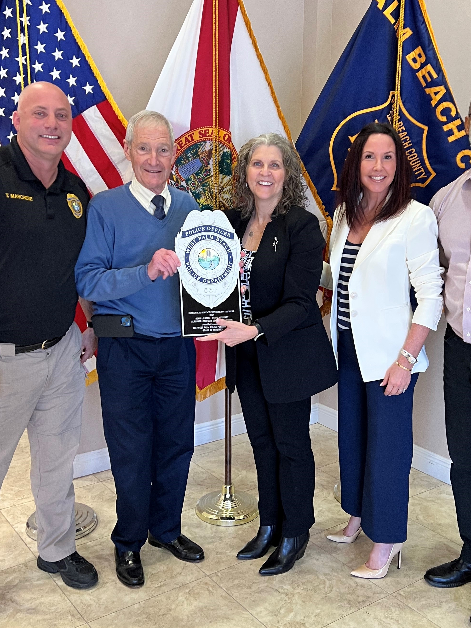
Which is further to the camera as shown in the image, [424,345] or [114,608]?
[424,345]

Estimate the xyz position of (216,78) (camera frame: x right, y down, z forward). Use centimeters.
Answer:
(-8, -102, 289)

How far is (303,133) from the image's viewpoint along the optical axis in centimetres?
308

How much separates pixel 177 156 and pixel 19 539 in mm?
1739

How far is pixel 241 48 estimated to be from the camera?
2960 mm

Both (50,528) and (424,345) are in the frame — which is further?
(424,345)

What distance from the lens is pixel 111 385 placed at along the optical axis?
2.34m

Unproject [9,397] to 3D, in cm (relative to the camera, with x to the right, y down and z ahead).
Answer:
(-73, 27, 218)

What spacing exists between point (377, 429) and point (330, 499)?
2.96 ft

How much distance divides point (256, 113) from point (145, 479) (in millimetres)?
1687

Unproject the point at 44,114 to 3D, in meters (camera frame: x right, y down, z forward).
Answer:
(-0.60, -0.62, 2.10)

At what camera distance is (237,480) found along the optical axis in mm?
3322

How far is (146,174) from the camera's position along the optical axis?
7.41ft

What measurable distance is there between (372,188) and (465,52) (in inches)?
44.2

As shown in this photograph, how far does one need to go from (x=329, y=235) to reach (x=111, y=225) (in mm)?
1010

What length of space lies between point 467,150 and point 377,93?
0.47 m

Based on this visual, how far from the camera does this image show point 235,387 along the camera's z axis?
2617mm

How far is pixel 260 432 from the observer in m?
2.46

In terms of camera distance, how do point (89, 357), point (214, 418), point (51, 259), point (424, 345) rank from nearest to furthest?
point (51, 259) < point (89, 357) < point (424, 345) < point (214, 418)

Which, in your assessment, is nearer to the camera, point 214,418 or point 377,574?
point 377,574

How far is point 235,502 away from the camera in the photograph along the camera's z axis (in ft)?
9.95

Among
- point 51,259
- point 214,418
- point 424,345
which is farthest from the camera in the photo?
point 214,418

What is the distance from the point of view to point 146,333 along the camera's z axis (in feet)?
7.61
